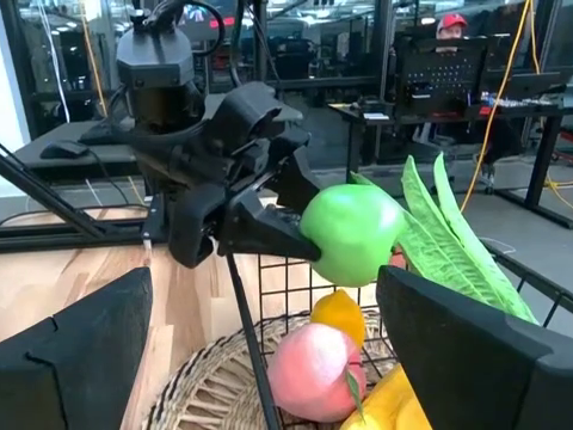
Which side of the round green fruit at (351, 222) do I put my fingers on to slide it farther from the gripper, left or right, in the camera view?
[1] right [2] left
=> 2
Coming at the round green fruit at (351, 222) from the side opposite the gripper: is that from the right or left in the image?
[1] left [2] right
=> 2
